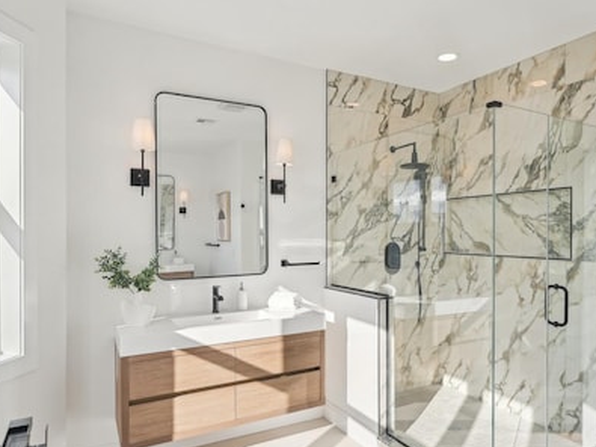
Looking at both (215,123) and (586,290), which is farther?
(215,123)

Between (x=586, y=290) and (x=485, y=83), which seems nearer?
(x=586, y=290)

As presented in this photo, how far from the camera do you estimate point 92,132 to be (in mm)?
2998

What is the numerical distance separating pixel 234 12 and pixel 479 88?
2.15 m

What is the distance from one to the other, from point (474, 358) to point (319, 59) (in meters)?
2.38

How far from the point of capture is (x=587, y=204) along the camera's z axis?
2.76 meters

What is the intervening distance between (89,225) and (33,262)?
49cm

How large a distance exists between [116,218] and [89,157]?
15.3 inches

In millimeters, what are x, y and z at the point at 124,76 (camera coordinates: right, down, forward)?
(-1070, -914, 3105)

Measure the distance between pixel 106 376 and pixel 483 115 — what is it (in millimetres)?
2957

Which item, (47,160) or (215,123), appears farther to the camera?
(215,123)

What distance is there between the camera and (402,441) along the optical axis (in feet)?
9.22

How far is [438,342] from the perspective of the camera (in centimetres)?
304

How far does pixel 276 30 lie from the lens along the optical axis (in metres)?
3.11

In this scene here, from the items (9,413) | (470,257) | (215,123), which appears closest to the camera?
(9,413)

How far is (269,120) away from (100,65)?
1128mm

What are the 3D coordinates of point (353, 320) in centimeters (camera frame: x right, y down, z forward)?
(40, 69, 327)

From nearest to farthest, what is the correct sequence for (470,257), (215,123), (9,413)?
(9,413), (470,257), (215,123)

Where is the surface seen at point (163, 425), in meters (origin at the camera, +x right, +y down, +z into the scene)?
(-0.74, 1.13, 2.67)

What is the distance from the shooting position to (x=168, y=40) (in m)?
3.23

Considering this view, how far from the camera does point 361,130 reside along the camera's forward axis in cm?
391

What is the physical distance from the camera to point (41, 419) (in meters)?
2.57

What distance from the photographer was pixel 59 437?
106 inches
